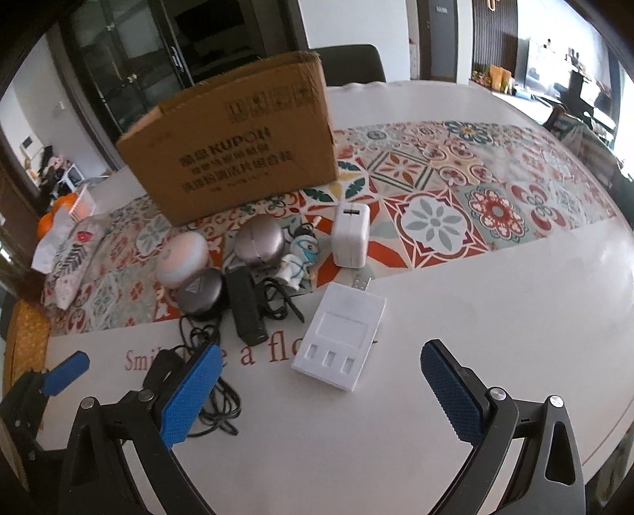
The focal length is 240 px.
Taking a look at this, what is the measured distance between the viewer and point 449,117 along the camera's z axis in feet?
1.196

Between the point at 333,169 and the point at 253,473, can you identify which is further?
the point at 333,169

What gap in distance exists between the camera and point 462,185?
258 mm

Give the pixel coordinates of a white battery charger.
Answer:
(341, 337)

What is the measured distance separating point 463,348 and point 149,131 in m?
0.345

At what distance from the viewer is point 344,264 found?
0.705 feet

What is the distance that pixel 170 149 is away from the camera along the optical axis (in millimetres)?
192

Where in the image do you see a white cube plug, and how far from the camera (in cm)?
(351, 236), 18.5 cm

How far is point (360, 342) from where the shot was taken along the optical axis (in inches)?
6.70

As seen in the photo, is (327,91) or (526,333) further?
(327,91)

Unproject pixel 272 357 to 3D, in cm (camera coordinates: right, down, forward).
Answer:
(-4.0, 6.9, 19.0)

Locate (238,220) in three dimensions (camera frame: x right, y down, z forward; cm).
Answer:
(-9.9, -6.2, 27.7)

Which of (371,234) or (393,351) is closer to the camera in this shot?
(393,351)

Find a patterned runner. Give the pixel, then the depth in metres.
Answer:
(436, 222), 0.234 metres

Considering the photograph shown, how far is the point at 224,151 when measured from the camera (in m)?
0.213

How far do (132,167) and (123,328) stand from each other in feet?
0.639

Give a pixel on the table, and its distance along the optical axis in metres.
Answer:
[456, 301], 0.188 metres

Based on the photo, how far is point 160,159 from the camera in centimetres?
19.6

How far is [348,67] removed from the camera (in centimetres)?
58.9

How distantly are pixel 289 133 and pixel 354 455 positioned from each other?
0.285 m

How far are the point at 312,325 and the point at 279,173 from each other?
0.562ft

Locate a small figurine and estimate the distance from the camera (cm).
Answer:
(301, 258), 20.9 cm
